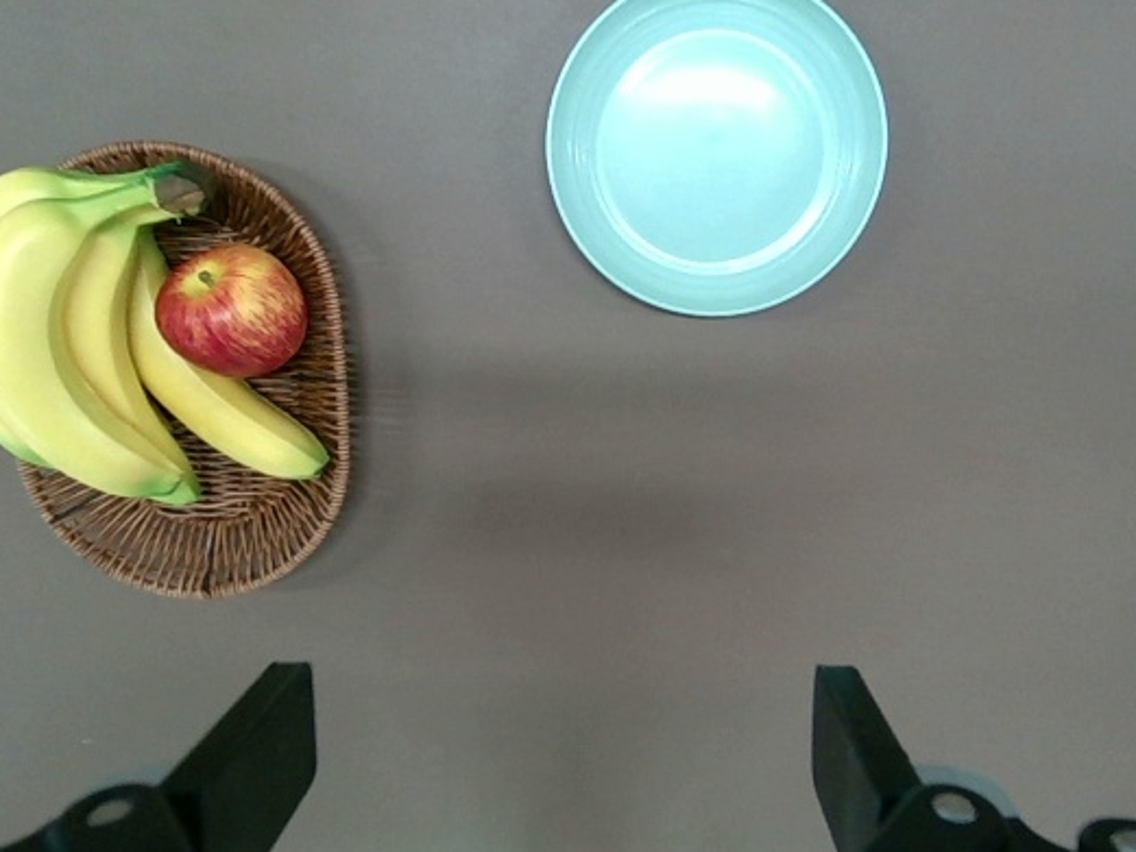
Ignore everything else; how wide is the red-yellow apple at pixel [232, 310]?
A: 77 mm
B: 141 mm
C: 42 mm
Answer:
A
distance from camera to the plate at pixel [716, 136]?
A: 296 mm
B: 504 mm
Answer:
B
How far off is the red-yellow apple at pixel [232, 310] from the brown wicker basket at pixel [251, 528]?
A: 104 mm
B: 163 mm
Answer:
B
